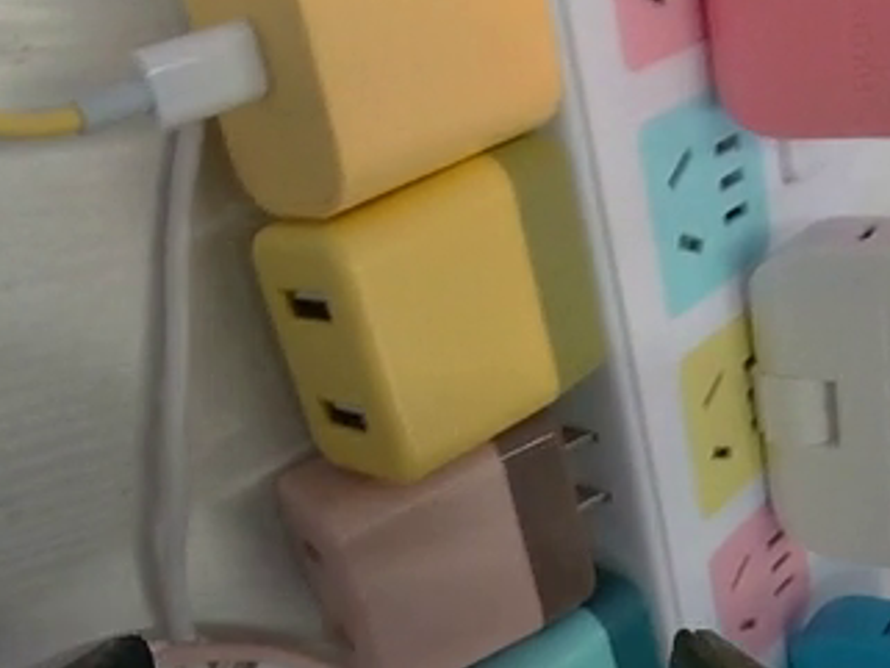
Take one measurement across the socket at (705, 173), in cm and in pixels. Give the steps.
Physical span ≈ 3.3 cm
Opposite edges: (694, 103), (723, 286)
Apparent span = √((723 - 694)² + (286 - 103)²) = 185 px
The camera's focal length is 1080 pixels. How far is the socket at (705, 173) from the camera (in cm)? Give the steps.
Distance = focal length × physical span / apparent span = 1080 × 3.3 / 185 = 19.3 cm
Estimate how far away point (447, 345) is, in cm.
16.0
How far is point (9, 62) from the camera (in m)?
0.140
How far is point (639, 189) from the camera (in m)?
0.176
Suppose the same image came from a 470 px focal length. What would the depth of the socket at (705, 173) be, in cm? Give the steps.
Distance = focal length × physical span / apparent span = 470 × 3.3 / 185 = 8.4 cm
